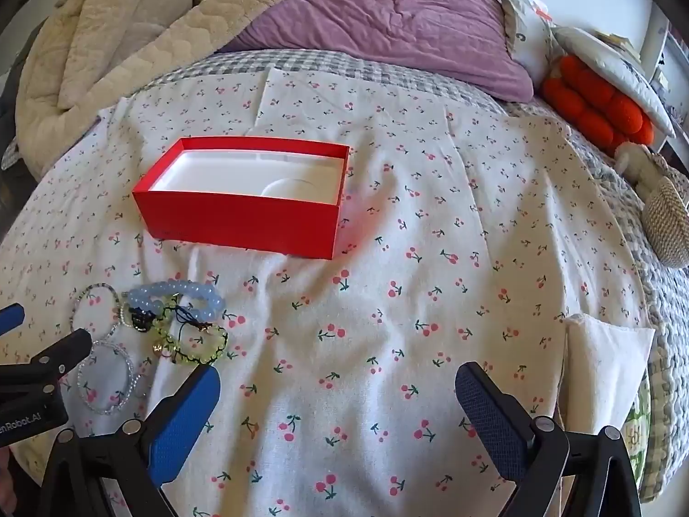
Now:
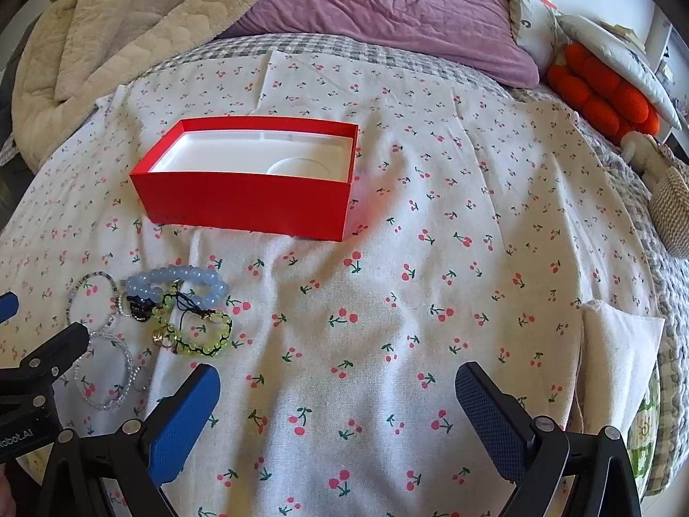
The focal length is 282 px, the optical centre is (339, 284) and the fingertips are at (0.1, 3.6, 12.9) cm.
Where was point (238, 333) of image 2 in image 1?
[233, 345]
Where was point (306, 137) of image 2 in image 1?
[300, 158]
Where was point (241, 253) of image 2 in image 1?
[237, 269]
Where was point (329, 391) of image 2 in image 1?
[317, 401]
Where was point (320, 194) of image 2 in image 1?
[310, 215]
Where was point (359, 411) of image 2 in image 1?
[345, 420]
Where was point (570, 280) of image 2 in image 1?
[556, 295]
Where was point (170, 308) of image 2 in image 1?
[170, 320]
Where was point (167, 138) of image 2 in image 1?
[167, 156]
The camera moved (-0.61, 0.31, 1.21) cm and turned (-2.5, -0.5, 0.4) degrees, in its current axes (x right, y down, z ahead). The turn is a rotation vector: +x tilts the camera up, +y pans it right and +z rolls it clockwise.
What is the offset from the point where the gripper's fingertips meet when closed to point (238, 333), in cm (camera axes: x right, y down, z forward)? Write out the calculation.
Match in image 1: (233, 345)
Lens distortion: small
With the camera's turn undone = (233, 345) rotated by (2.5, 0.5, -0.4) degrees = (237, 333)
Parallax in x = 237 - 238 = -1 px, too small to triangulate
Depth by eye ≈ 18.0 cm
Right of the camera ≈ -6.8 cm
Down from the camera ≈ 3.3 cm
From the fingertips = (right, down, depth) - fingertips = (-6.8, 3.3, 18.0) - (0.1, 3.6, 12.9) = (-6.9, -0.3, 5.1) cm
Would the fingertips close on that exact spot? no
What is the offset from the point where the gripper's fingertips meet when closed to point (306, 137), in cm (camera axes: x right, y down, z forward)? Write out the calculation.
Match in image 1: (300, 158)
Lens distortion: too large to triangulate
Depth by eye ≈ 22.3 cm
Right of the camera ≈ -2.9 cm
Down from the camera ≈ -12.9 cm
From the fingertips = (right, down, depth) - fingertips = (-2.9, -12.9, 22.3) - (0.1, 3.6, 12.9) = (-3.0, -16.5, 9.4) cm
Would the fingertips close on that exact spot? no
